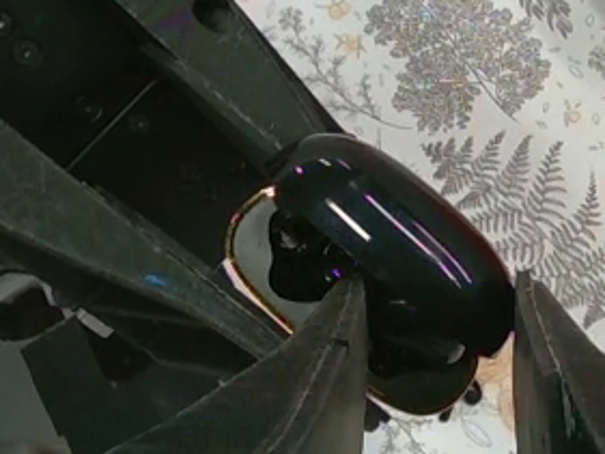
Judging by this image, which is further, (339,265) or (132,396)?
(132,396)

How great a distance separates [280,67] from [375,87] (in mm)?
392

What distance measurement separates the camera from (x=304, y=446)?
81 mm

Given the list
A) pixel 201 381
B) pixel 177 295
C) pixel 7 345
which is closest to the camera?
pixel 177 295

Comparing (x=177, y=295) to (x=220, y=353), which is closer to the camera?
(x=177, y=295)

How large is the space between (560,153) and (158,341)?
371 mm

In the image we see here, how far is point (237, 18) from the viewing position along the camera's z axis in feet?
0.598

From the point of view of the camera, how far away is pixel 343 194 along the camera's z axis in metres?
0.144

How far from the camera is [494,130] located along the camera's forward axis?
53.6 centimetres

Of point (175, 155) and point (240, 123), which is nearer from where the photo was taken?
point (240, 123)

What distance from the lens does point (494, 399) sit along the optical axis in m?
0.492

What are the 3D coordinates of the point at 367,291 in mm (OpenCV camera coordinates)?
(11, 11, 145)

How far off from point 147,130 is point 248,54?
1.61 inches

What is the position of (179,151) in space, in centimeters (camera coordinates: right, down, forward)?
(-2.9, -1.9, 21.6)

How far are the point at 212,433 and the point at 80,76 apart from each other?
0.134 meters

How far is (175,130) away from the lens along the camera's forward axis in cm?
21.3

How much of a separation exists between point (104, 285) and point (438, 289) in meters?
0.077

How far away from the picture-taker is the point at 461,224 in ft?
0.476

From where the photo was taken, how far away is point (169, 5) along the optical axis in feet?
0.590

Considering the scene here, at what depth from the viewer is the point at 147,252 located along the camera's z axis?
174 millimetres

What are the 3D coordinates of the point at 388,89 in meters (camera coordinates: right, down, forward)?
(0.058, -0.092, 0.563)

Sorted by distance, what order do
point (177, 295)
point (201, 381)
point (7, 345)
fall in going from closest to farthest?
point (177, 295) → point (201, 381) → point (7, 345)
